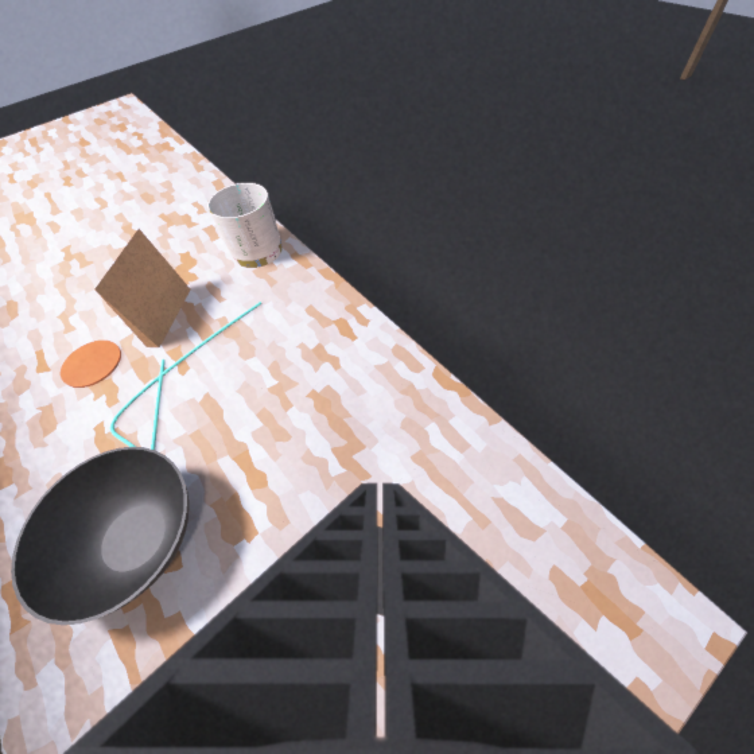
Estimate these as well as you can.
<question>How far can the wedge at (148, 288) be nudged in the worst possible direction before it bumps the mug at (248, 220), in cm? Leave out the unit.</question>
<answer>8.8</answer>
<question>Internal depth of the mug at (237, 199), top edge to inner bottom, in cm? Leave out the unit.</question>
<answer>9.6</answer>
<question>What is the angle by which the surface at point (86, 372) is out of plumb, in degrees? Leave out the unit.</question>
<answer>90</answer>
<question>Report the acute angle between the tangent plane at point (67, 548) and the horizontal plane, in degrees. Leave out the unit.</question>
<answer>46</answer>
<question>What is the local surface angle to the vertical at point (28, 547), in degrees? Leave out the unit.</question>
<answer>19</answer>
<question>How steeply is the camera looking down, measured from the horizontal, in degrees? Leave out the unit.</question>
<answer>56</answer>
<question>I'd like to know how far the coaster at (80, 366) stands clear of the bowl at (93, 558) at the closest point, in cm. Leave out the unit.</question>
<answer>17.3</answer>
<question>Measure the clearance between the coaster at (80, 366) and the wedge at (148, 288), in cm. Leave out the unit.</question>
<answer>3.7</answer>
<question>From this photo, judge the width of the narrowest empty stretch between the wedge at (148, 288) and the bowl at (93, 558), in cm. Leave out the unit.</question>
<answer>19.6</answer>
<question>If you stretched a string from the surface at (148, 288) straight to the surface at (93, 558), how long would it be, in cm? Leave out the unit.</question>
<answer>36.0</answer>
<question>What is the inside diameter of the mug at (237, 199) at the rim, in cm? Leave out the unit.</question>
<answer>9.1</answer>
